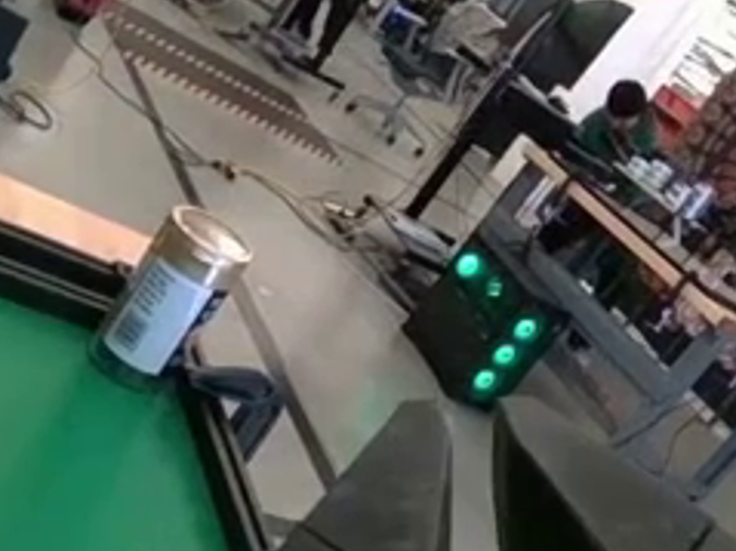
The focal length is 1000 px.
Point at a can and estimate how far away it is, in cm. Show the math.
Pixel: (180, 284)
Opposite edges: (117, 374), (220, 221)
Span in the image = √((220 − 117)² + (374 − 221)²) = 184 px
True span ≈ 11.9 cm
Depth = focal length × true span ÷ span in the image = 1000 × 11.9 ÷ 184 = 64.7 cm
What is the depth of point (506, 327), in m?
3.724
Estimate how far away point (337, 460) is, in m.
2.777
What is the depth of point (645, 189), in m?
3.651
